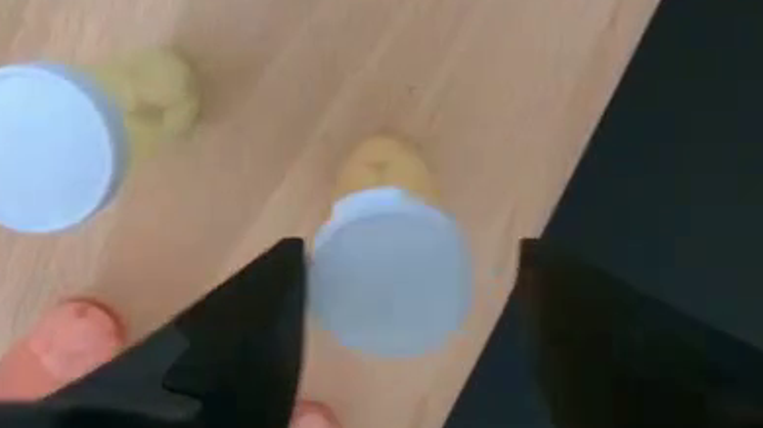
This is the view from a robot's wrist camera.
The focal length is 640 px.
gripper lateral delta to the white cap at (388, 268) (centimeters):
0.7 to the left
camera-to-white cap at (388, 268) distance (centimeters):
9.7
